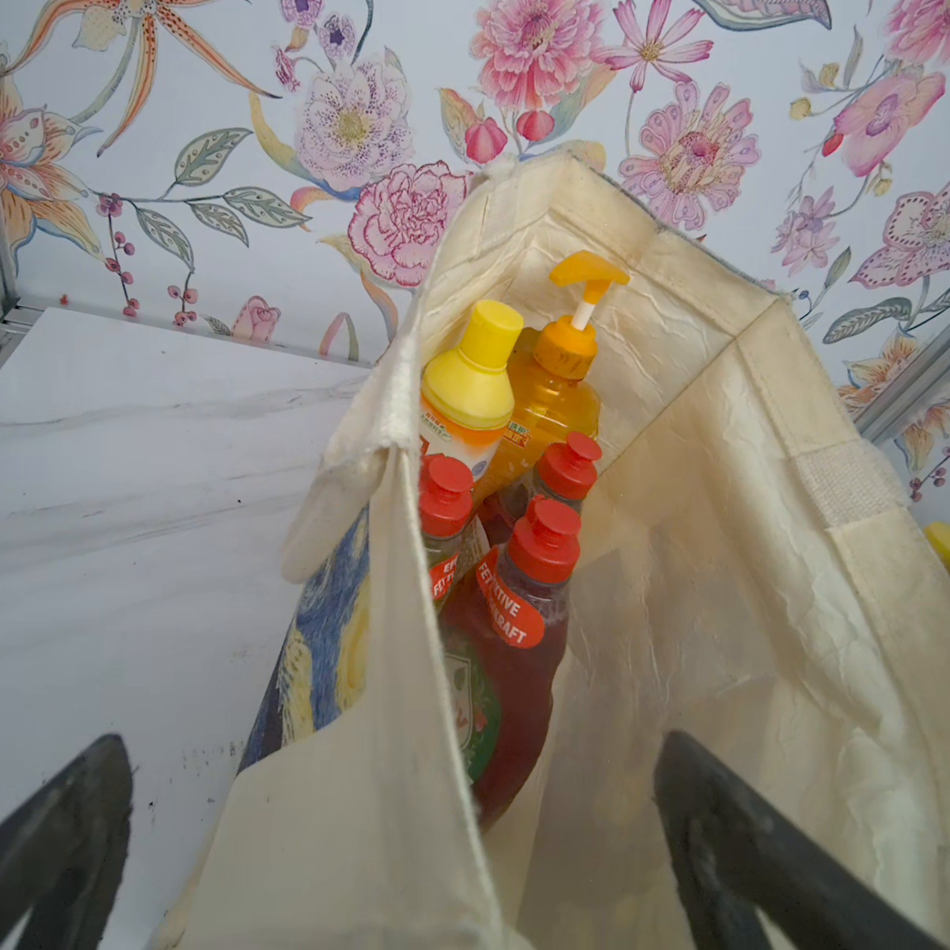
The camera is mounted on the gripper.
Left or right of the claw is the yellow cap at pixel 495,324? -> right
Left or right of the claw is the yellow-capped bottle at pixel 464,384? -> right
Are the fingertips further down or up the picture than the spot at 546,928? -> up
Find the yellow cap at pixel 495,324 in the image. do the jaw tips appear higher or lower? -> lower
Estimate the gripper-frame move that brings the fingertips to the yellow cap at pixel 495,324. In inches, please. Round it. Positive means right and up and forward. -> (2, 1, 8)
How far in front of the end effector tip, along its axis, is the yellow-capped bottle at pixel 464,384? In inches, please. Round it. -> 8
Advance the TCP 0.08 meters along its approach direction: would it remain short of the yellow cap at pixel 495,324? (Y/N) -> Y
